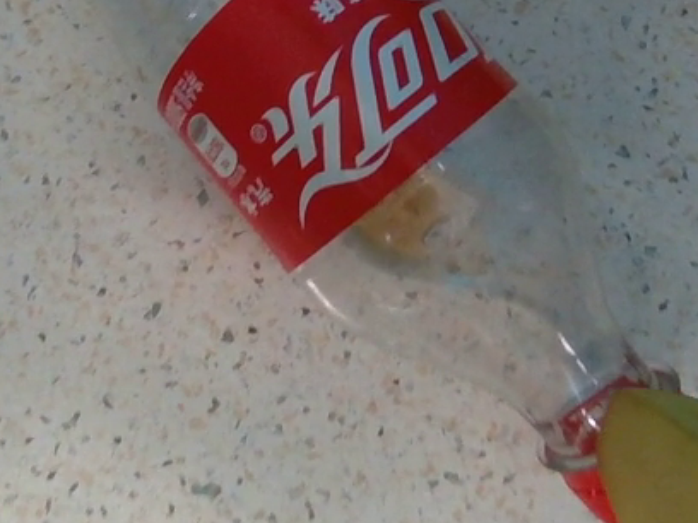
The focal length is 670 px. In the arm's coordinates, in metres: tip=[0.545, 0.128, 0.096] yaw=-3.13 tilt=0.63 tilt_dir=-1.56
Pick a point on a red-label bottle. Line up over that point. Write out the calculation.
Red-label bottle: pixel (339, 111)
Where the gripper would land: (266, 366)
Gap right in the picture ≈ 0.014 m
Gap up in the picture ≈ 0.051 m
Picture right, in the arm's axes = (cos(yaw), sin(yaw)) = (cos(-3.13), sin(-3.13)) = (-1.000, -0.012)
Picture up, in the arm's axes = (-sin(yaw), cos(yaw)) = (0.012, -1.000)
Move = gap right × picture right + gap up × picture up = 0.014 × (-1.000, -0.012) + 0.051 × (0.012, -1.000) = (-0.013, -0.051) m
Goal = tip + move = (0.545, 0.128) + (-0.013, -0.051) = (0.532, 0.077) m
Length of the move = √((-0.013)² + (-0.051)²) = 0.053 m
Lined up to begin with (within 0.02 m)? 0.053 ≥ 0.02, so no
